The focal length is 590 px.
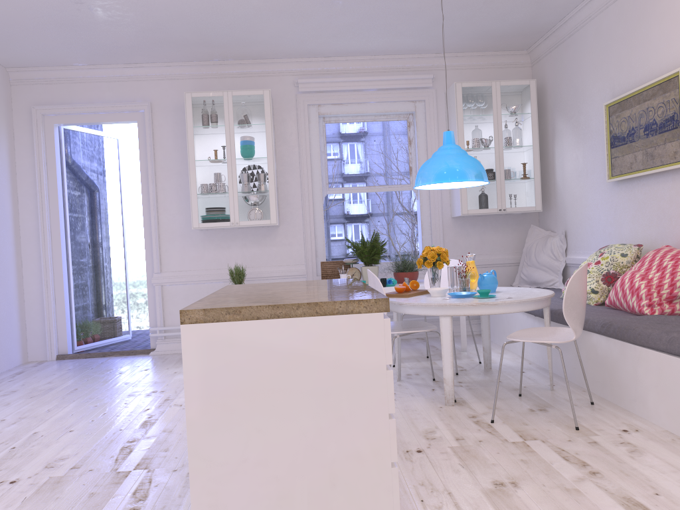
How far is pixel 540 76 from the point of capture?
6008mm

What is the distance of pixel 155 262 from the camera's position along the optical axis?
599 cm

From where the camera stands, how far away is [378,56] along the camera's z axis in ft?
19.8

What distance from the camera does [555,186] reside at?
581 cm

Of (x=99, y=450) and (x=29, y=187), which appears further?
(x=29, y=187)

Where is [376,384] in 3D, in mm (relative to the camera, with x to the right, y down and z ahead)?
(114, 408, 1859)

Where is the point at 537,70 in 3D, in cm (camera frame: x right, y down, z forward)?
(204, -191, 608)

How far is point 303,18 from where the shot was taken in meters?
4.97

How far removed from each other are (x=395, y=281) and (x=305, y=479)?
3.47 m

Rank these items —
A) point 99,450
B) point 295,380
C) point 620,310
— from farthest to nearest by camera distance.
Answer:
point 620,310 > point 99,450 > point 295,380

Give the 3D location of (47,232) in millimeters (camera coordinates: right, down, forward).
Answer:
(-2938, -223, 5916)

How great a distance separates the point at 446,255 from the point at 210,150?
265 cm

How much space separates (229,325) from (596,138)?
165 inches

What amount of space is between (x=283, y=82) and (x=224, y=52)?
675mm

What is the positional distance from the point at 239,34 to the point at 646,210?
3660 mm

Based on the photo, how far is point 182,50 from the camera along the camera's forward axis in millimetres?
5593

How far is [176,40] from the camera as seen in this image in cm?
530

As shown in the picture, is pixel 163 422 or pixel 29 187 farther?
pixel 29 187

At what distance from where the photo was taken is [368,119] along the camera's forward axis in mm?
6260

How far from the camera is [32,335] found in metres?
5.94

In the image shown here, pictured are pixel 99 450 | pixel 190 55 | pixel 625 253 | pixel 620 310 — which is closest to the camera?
pixel 99 450

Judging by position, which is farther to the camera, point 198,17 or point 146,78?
point 146,78

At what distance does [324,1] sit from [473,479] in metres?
3.71
